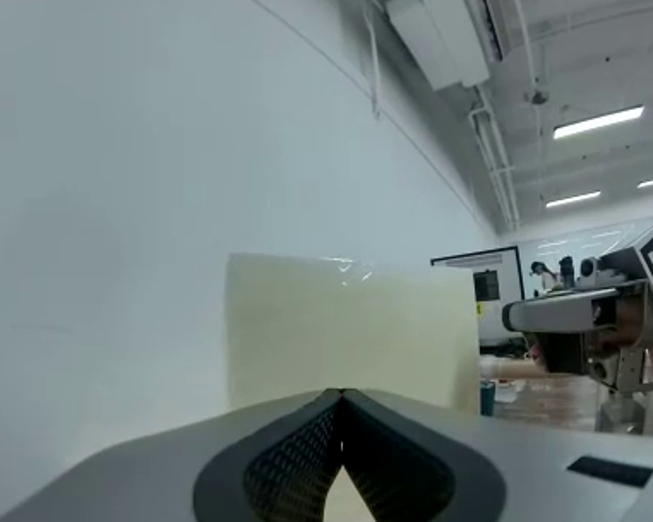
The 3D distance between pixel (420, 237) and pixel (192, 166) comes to 4 feet.
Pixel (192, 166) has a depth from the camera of 2 feet.
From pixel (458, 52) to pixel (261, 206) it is 7 feet.
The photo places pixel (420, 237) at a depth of 5 feet.
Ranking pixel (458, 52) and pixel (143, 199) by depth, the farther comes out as pixel (458, 52).
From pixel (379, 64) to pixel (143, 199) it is 6 feet.
